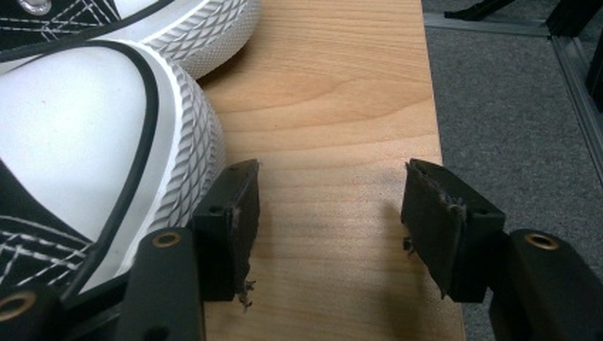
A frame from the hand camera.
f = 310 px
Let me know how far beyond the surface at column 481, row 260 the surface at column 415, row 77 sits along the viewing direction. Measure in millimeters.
76 mm
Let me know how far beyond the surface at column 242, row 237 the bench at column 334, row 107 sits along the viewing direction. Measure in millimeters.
64 mm
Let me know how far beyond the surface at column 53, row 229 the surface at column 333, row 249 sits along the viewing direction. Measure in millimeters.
39 mm
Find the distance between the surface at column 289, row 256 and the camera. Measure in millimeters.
103 mm
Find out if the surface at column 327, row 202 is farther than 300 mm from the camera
nope
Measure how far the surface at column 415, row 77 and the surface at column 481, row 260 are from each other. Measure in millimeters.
100 mm
